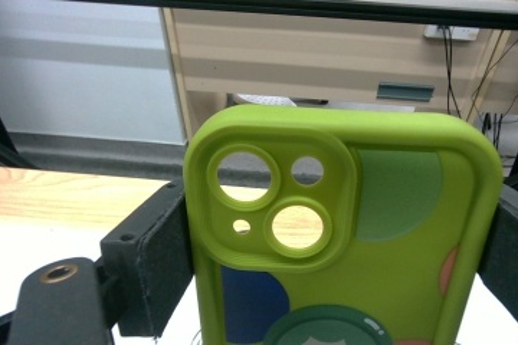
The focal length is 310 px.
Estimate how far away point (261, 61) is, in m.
1.188
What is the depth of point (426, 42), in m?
1.097
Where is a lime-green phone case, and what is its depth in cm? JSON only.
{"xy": [366, 286], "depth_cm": 7.7}
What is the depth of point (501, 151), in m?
1.440
